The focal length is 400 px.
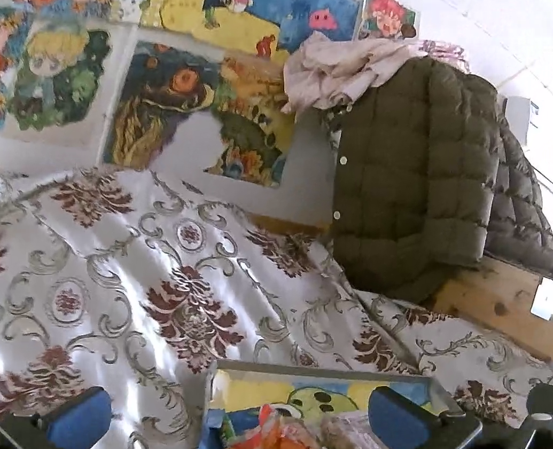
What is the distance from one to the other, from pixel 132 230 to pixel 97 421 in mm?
579

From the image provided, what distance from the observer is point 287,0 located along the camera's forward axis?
1.133m

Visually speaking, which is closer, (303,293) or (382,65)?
(303,293)

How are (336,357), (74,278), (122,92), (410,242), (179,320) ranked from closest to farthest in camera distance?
(74,278), (179,320), (336,357), (410,242), (122,92)

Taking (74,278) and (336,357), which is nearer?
(74,278)

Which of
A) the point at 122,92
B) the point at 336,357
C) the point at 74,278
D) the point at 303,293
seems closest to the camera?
the point at 74,278

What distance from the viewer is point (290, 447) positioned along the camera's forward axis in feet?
1.093

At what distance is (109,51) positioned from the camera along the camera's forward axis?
3.175 feet

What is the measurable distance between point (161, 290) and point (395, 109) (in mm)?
674

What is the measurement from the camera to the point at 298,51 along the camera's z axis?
114.1cm

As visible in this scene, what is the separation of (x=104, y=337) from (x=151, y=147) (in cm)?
69.5

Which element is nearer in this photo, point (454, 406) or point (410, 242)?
point (454, 406)

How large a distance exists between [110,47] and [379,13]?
90.6 centimetres

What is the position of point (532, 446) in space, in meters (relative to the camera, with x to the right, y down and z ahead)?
(0.065, 0.050, 0.072)

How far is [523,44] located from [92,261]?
2.107 metres

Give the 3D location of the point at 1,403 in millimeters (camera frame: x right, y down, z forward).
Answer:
(-275, 169, 300)

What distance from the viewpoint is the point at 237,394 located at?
48.6 cm

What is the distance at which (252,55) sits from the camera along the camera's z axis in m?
1.121

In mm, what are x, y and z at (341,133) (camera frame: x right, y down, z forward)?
(168, -237, 1002)

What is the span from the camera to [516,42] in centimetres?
156.9

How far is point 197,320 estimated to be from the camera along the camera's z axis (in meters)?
0.576

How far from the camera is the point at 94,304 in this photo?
1.650ft

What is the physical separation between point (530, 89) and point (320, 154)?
4.252ft
